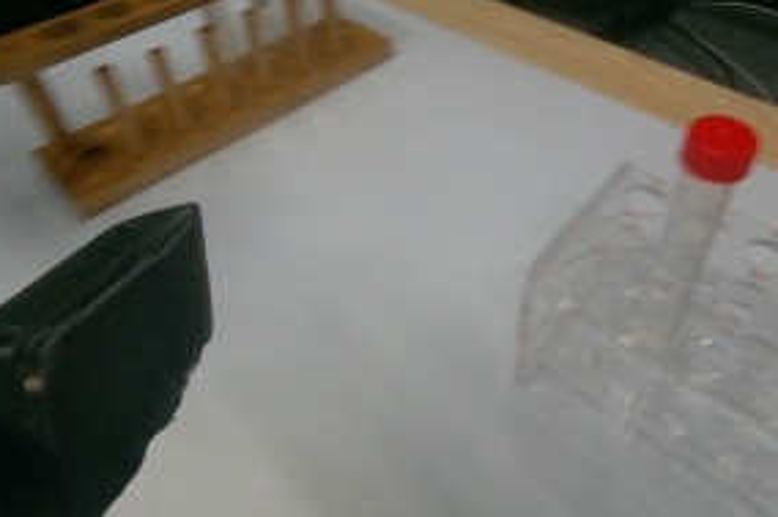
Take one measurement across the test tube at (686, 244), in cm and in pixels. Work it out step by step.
Actual size ≈ 7.5 cm
Opposite edges: (653, 343), (730, 117)
Size in the image = sqrt((730 - 653)^2 + (343 - 117)^2) = 239 px
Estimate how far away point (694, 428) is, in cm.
22.7
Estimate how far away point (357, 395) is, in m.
0.26
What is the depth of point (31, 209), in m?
0.35
